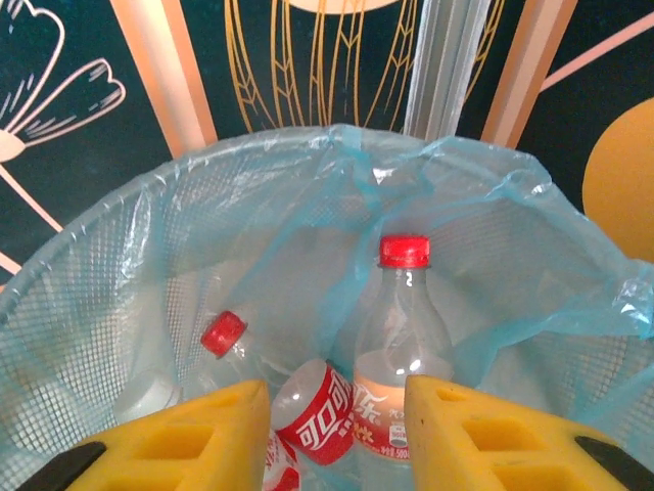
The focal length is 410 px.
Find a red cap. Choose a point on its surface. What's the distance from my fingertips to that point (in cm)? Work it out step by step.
Where the fingertips would meet: at (335, 398), depth ≈ 9.3 cm
Red cap: at (401, 251), depth ≈ 23.3 cm
Ahead = object depth − fingertip depth = 23.3 − 9.3 = 14.0 cm
Right of the fingertips ≈ 4.1 cm
Down from the fingertips ≈ -3.4 cm
Distance = √(ahead² + right² + down²) = √(14.0² + 4.1² + (-3.4)²) = 15.0 cm
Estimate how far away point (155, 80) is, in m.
0.304
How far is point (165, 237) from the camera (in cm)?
20.5
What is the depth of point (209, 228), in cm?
22.4
